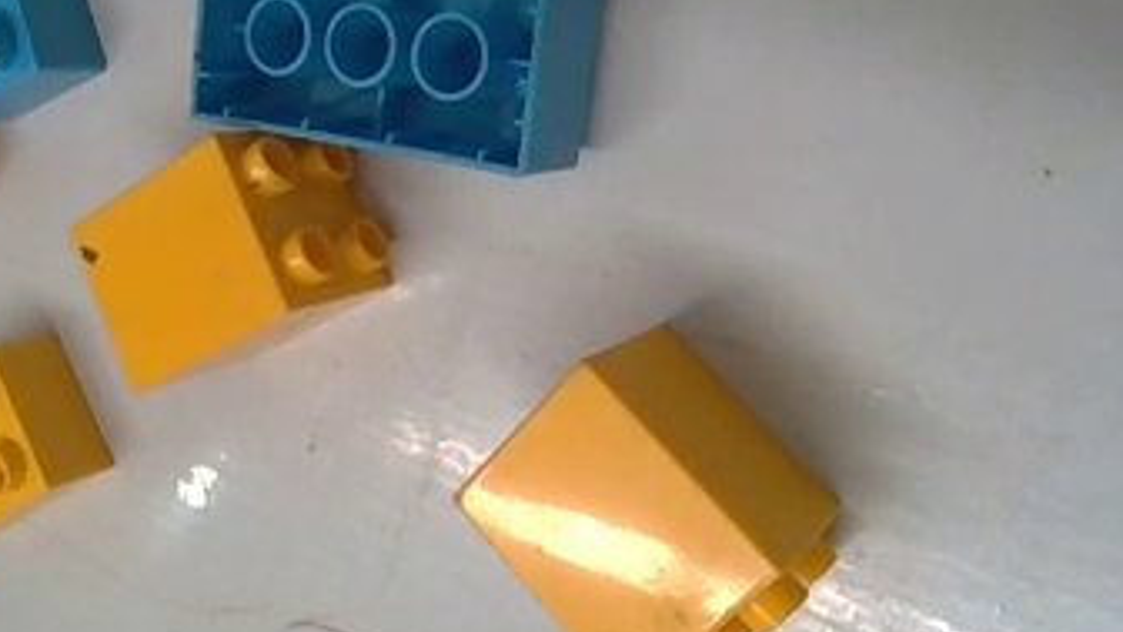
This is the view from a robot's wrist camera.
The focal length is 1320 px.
| the yellow brick span across | 42 mm |
| distance camera to the yellow brick | 177 mm |
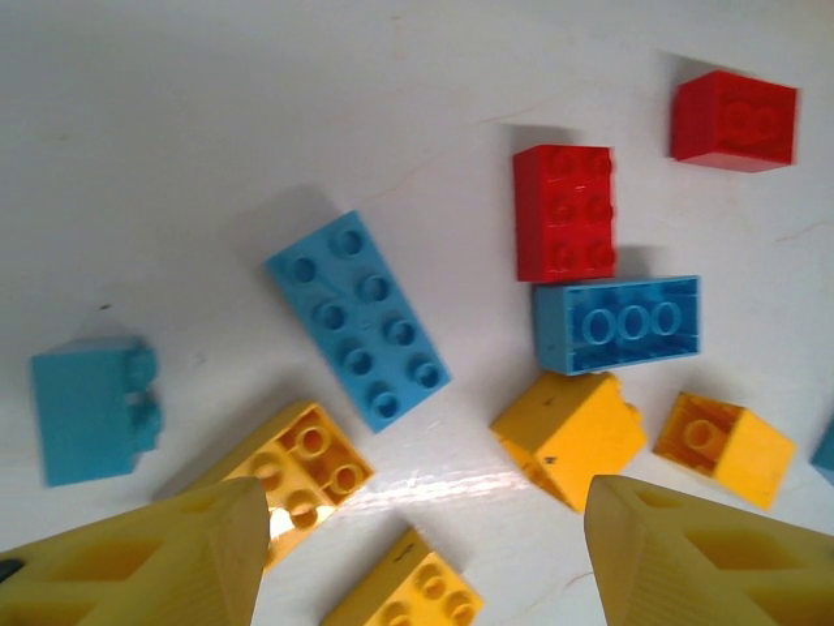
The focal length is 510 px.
| the long blue brick span across | 30 mm |
| distance camera to the long blue brick | 156 mm |
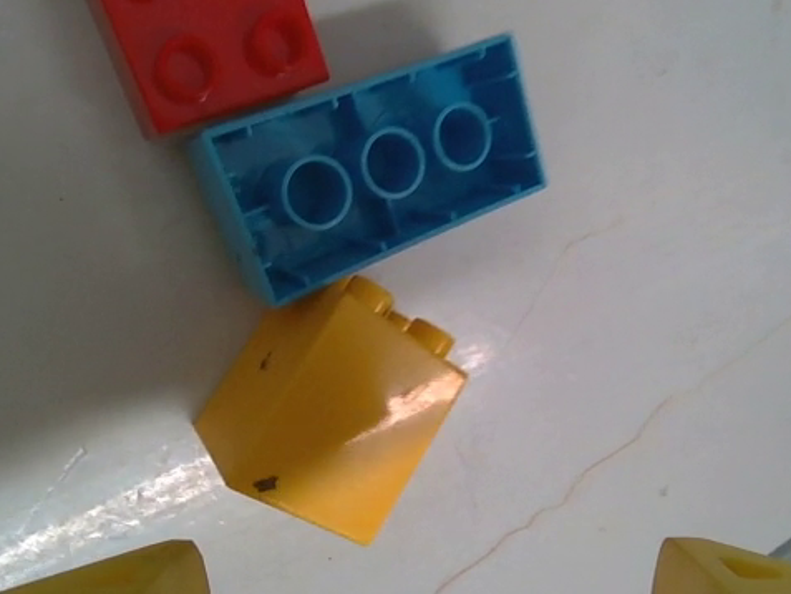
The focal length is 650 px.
| distance camera to the red brick at (196,17) | 103 mm |
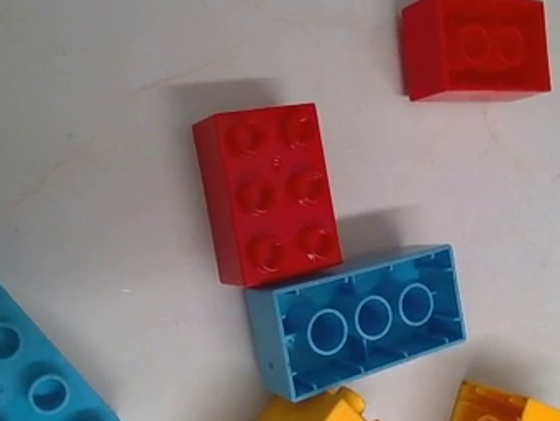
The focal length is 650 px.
| distance camera to the long red brick at (268,193) | 178 mm |
